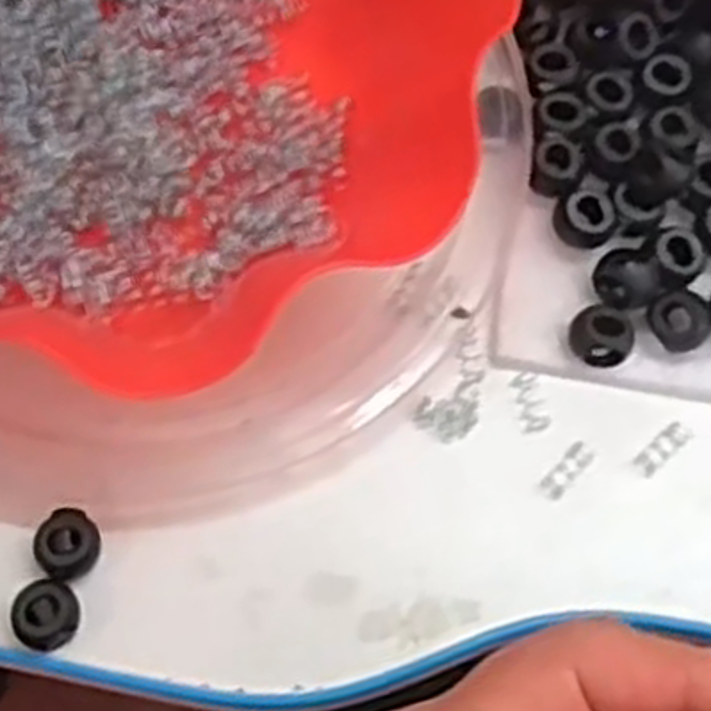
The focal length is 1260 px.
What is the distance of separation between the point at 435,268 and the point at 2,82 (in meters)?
0.15

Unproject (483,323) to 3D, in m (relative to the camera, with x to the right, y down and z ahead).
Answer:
(0.037, -0.010, 0.373)

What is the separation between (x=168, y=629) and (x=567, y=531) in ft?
0.37

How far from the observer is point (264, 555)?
34.8cm

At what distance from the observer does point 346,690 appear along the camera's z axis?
339 mm

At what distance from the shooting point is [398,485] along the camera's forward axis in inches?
14.02

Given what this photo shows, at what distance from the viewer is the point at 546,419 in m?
0.36

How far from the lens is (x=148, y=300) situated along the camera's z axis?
0.36 meters

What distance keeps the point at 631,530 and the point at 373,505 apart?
0.07 m

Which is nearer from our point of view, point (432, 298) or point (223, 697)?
point (223, 697)

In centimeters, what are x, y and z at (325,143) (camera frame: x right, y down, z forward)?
(-0.9, -6.3, 37.0)

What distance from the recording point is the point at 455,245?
37.7 cm

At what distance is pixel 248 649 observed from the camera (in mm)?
339

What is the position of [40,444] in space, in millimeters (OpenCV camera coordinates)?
(-90, 25, 356)

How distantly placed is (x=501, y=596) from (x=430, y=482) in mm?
35

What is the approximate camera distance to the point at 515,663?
262 millimetres

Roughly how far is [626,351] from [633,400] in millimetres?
14

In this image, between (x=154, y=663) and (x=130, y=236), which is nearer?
(x=154, y=663)

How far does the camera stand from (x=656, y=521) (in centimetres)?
35.9

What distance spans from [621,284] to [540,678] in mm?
143

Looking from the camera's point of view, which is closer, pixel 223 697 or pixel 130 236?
pixel 223 697
